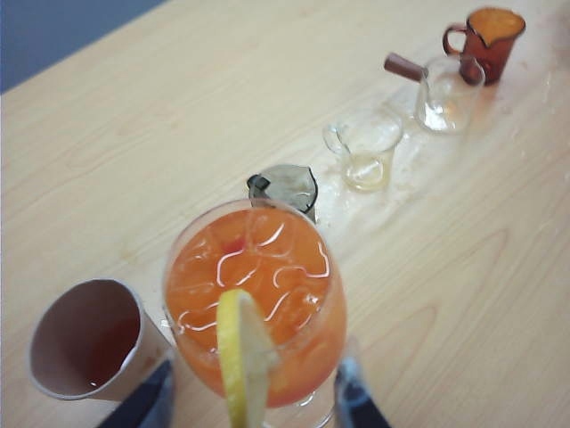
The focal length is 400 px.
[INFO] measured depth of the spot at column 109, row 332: 0.31 meters
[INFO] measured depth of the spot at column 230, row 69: 0.53 meters
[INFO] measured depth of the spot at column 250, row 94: 0.50 meters
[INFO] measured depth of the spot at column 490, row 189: 0.40 meters
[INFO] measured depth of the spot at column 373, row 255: 0.37 meters
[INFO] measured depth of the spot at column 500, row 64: 0.45 meters
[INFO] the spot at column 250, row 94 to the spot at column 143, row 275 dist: 0.25 meters
